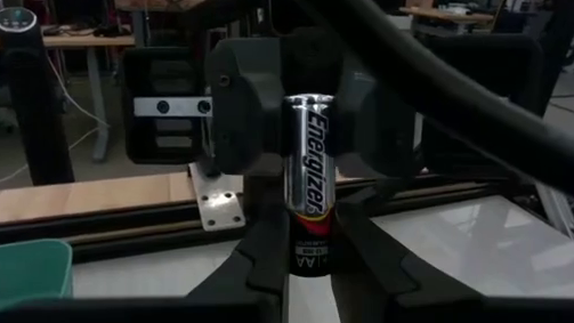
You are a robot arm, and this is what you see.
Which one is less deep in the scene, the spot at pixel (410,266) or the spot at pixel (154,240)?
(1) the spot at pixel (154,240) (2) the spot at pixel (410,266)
2

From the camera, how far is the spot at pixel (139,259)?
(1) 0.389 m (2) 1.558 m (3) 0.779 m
1

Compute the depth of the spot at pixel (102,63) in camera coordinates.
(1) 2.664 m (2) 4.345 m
1

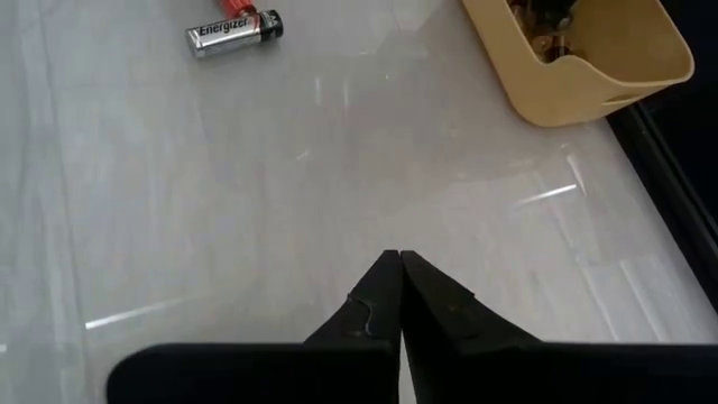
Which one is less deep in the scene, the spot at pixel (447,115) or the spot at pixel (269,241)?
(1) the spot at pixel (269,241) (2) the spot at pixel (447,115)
1

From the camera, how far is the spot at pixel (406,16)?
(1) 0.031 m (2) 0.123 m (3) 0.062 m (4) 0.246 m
4

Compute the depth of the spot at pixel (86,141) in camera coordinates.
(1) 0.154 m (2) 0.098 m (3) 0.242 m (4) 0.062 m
1

